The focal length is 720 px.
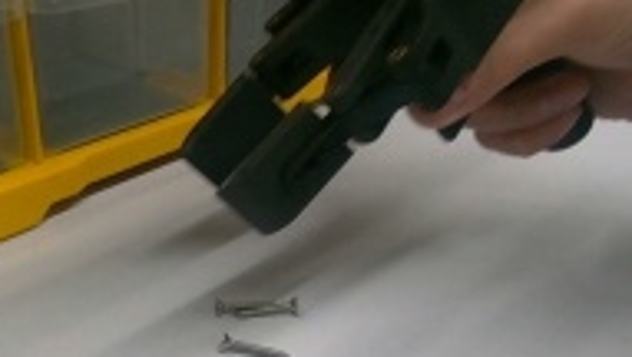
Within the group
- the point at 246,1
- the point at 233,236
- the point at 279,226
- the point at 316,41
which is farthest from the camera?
the point at 246,1

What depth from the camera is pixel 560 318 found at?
28.4 centimetres

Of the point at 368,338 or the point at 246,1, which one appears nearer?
the point at 368,338

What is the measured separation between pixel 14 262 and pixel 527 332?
0.205m

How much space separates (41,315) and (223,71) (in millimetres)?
191

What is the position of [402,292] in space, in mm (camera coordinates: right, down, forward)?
(34, 46, 292)

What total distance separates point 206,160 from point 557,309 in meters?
0.149

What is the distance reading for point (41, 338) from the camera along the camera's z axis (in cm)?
24.4

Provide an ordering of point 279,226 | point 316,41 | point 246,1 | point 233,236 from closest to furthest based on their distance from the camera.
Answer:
point 279,226, point 316,41, point 233,236, point 246,1

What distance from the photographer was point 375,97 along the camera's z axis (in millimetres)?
233

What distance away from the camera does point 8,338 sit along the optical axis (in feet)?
0.794

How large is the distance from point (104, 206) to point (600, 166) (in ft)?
0.888

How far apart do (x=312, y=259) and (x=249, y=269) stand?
28mm

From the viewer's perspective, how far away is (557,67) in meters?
0.274

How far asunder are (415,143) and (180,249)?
0.178 m

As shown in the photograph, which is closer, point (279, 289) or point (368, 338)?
point (368, 338)

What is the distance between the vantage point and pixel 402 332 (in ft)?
0.878

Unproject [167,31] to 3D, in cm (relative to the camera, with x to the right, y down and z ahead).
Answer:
(-7.6, -7.4, 36.3)

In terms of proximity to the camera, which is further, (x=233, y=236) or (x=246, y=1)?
(x=246, y=1)

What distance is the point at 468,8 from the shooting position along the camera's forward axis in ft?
0.754

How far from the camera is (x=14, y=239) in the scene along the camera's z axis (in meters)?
0.303

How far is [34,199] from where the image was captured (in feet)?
1.014

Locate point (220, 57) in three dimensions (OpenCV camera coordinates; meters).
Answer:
(-0.053, -0.065, 0.395)
